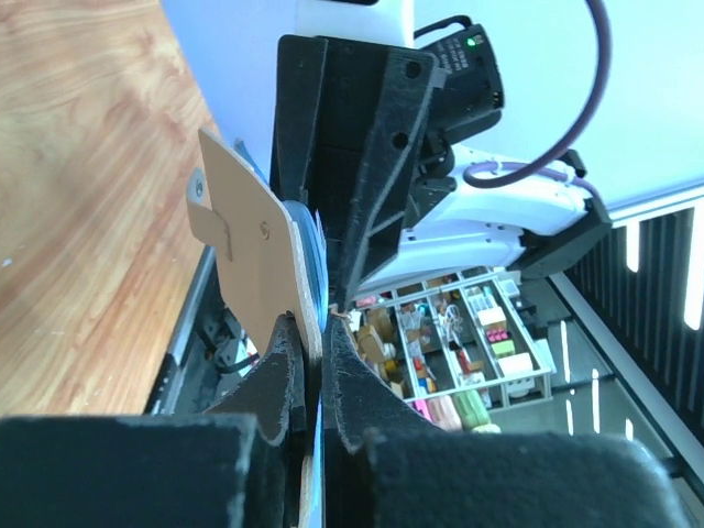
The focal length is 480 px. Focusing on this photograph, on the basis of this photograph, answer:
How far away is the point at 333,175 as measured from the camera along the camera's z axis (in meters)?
0.220

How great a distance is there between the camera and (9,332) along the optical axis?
0.757ft

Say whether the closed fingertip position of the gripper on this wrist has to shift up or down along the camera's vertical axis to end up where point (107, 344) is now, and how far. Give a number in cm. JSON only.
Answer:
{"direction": "down", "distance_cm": 3.5}

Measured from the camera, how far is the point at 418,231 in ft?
1.650

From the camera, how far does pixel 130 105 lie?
1.420 feet

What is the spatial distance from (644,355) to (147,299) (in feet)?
16.338

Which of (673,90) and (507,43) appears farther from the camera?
(673,90)

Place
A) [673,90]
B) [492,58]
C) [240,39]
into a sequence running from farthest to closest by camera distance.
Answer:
[673,90], [240,39], [492,58]

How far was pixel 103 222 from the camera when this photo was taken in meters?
0.339

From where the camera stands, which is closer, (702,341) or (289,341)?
(289,341)

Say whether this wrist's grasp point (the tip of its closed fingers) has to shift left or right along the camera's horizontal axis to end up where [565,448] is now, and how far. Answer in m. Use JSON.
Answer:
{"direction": "right", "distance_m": 0.027}

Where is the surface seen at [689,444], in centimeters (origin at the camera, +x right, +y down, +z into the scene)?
(264.7, 142.6, 387.5)

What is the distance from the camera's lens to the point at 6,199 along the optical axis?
0.830 ft

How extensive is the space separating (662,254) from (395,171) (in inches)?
169.30

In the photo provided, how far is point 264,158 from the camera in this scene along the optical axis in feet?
2.530

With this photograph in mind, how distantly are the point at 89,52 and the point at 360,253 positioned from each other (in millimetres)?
341

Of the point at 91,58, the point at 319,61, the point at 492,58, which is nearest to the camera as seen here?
the point at 319,61

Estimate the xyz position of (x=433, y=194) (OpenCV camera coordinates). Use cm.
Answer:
(6.3, -5.5, 37.7)

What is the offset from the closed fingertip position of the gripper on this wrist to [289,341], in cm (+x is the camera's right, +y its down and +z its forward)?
(-0.4, 0.0, -3.4)

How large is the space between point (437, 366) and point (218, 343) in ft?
14.402

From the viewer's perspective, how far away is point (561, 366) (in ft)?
15.022

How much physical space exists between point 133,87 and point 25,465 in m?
0.497

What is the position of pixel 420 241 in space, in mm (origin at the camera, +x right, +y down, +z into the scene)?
(71, -24, 504)

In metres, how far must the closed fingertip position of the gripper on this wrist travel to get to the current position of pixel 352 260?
0.051

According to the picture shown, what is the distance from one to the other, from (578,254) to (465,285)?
4845mm

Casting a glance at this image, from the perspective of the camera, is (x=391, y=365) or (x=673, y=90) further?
(x=391, y=365)

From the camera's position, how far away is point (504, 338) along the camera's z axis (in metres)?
4.664
